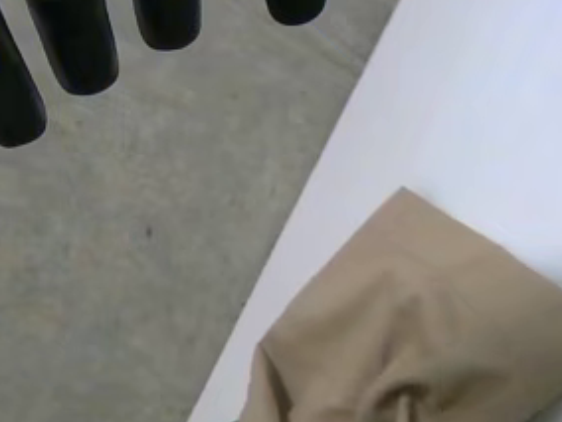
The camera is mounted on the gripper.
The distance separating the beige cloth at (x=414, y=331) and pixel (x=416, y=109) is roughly 234 mm.
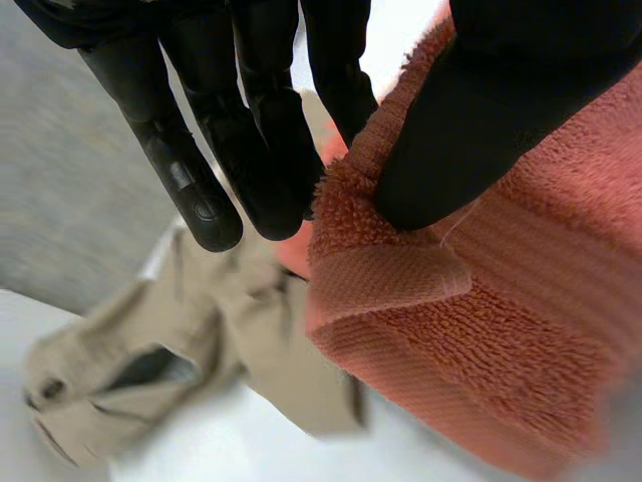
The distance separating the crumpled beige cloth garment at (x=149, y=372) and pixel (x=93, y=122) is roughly 445 mm.
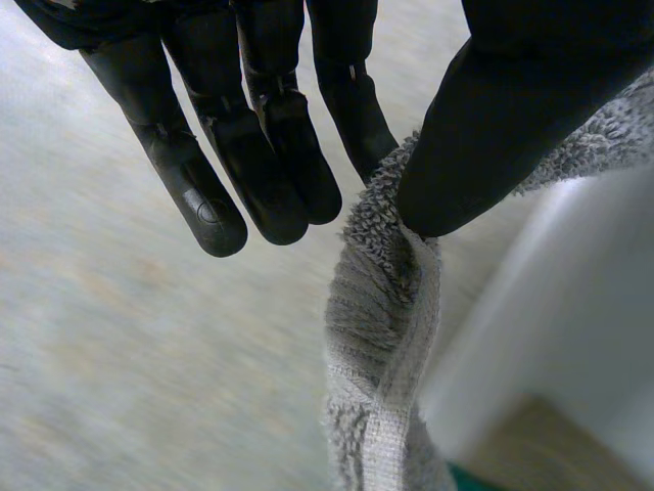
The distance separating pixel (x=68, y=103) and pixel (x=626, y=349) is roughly 695 mm.
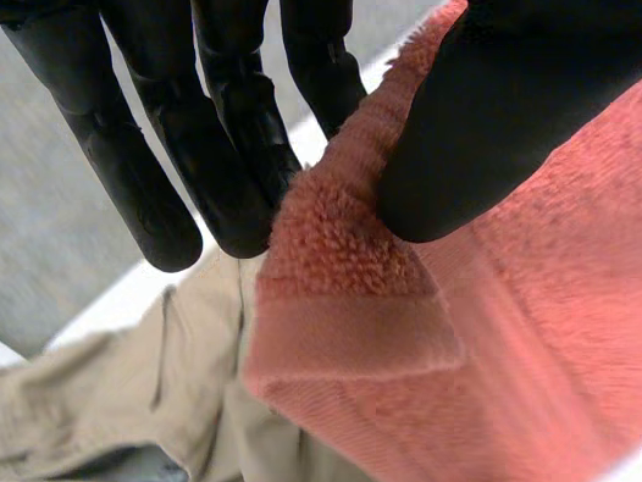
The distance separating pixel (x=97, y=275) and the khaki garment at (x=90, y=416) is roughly 334 mm.
